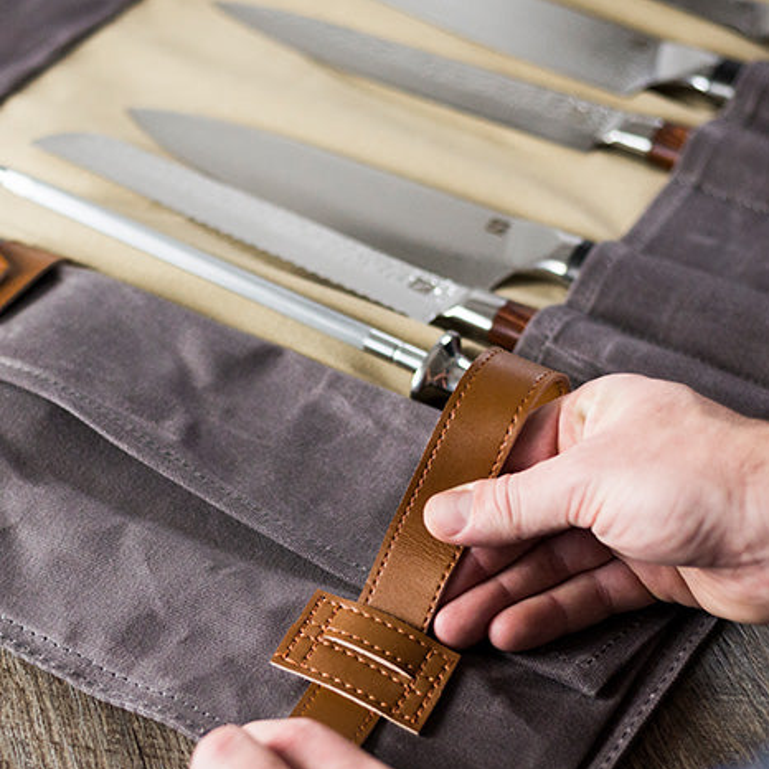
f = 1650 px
Would the knife at column 297, row 238 be more than 0.5 m from the camera in this shot? Yes or no?
yes

Would pixel column 195, row 479 be more than 0.3 m from the camera in this shot? Yes or no?
yes

Would pixel column 388, row 538 be more than 1 m from the camera in this shot? Yes or no?
no

Would pixel column 487, row 613 be more than 0.7 m from the camera in this shot? Yes or no?
no

Would pixel column 235, row 489 be more than 0.9 m from the camera in this shot? Yes or no?
no

Using depth, how far is pixel column 235, row 489 from the knife at column 297, row 238 (m)?
0.133

